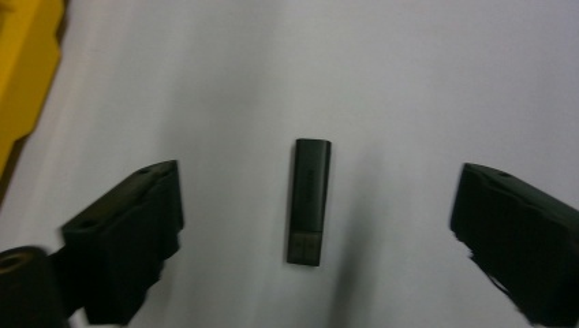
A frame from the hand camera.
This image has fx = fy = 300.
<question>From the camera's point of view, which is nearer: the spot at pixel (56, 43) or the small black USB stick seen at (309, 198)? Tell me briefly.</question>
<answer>the small black USB stick seen at (309, 198)</answer>
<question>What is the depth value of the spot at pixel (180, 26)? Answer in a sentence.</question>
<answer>It's roughly 176 millimetres from the lens.</answer>
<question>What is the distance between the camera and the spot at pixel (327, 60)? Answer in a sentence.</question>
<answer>The camera is 165 millimetres from the spot at pixel (327, 60).</answer>
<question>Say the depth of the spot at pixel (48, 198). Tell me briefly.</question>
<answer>162 millimetres or so.</answer>
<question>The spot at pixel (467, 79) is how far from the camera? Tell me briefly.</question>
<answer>Estimated at 157 millimetres.</answer>
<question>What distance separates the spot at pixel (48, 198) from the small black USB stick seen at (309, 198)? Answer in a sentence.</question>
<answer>I'd say 143 millimetres.</answer>
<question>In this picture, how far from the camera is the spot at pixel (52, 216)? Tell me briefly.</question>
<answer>Roughly 160 millimetres.</answer>
